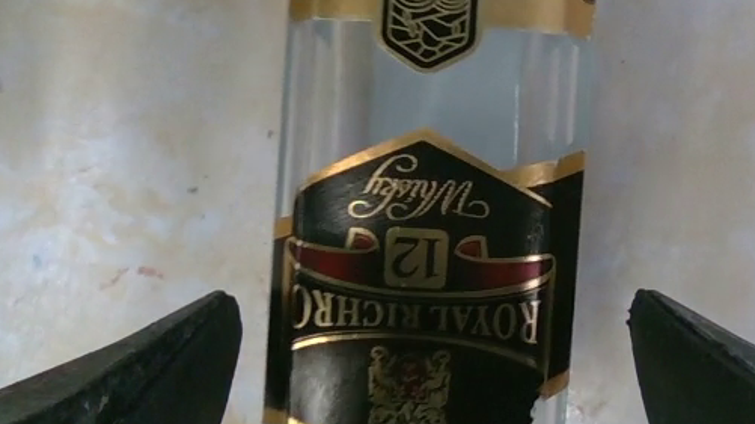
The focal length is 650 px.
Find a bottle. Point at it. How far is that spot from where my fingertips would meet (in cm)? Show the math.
Where the fingertips would meet: at (435, 303), depth ≈ 14.9 cm
Bottle: at (440, 76), depth ≈ 12.5 cm
Ahead = object depth - fingertip depth = 12.5 - 14.9 = -2.4 cm
Right of the fingertips ≈ 0.2 cm
Down from the fingertips ≈ -4.7 cm
Straight-line distance = √(ahead² + right² + down²) = √((-2.4)² + 0.2² + (-4.7)²) = 5.3 cm
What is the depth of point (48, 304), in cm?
19.8
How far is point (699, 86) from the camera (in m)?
0.187
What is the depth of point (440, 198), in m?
0.126
